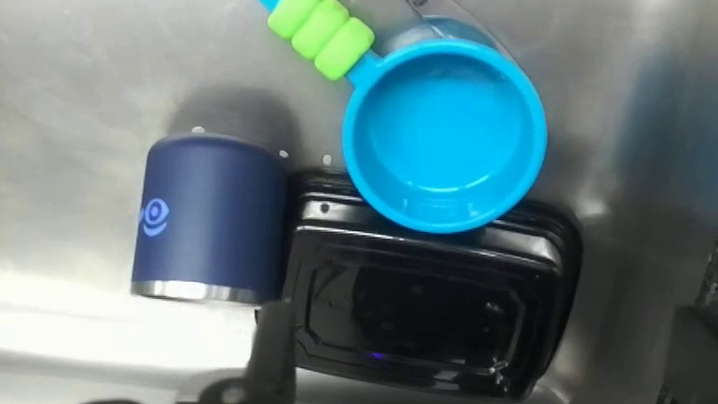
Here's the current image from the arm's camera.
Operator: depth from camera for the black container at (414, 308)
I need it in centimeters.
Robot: 44.3 centimeters.
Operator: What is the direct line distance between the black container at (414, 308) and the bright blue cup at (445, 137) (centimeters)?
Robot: 11.3 centimeters.
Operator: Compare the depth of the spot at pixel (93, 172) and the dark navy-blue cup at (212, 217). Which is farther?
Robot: The spot at pixel (93, 172).
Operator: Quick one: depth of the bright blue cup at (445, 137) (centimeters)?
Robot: 45.1 centimeters.
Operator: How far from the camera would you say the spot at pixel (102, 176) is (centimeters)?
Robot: 47.6 centimeters.
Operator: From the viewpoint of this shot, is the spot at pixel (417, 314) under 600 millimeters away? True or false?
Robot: True.
